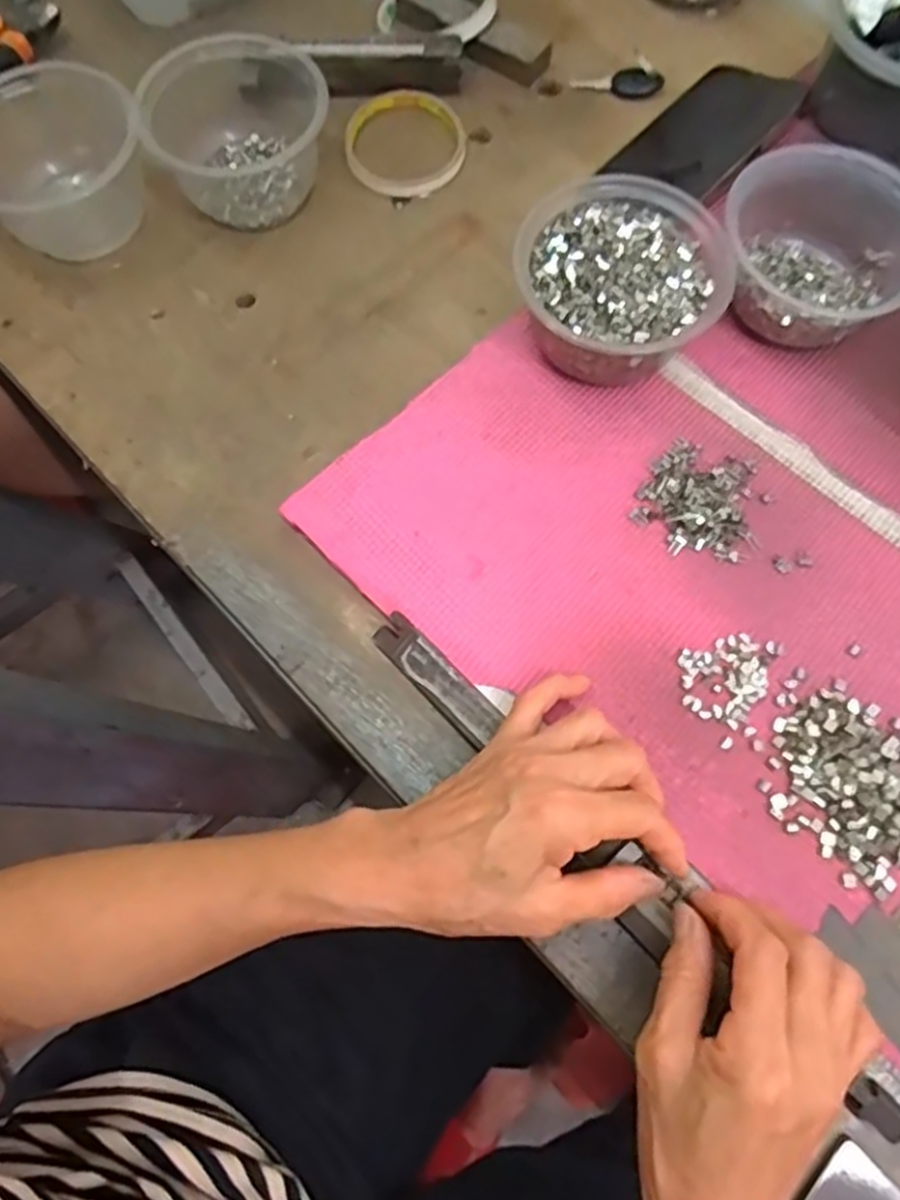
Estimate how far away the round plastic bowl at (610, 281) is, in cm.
43.6
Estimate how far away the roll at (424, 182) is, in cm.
52.2
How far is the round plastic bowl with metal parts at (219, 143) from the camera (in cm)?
49.2
